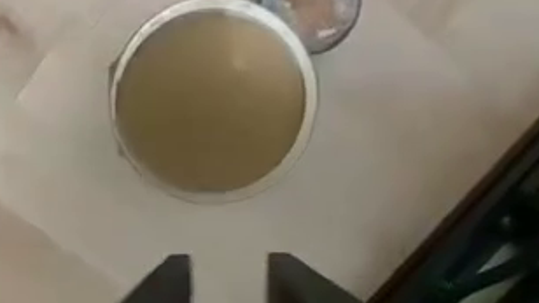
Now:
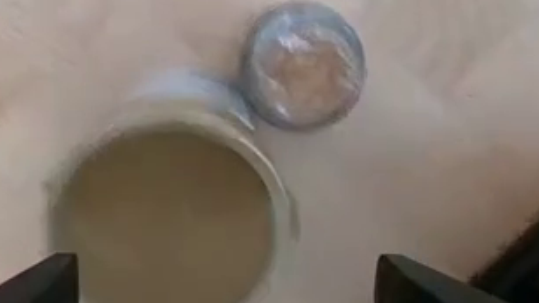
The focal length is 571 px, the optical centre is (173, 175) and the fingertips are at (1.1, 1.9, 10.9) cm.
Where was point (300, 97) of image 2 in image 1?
[308, 20]
